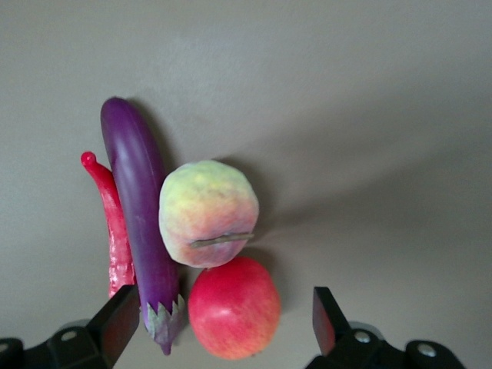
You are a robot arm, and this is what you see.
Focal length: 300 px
how much up/down does the arm need to go, in the tool frame, to face the purple eggplant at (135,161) straight on
No need to be exact. Answer: 71 millimeters up.
Tool tip moves 30 millimeters along its heading. Still short of the purple eggplant afterwards? Answer: Yep.
teleop check: sideways distance from claw to the purple eggplant? No need to be exact. Answer: 75 millimeters to the left.
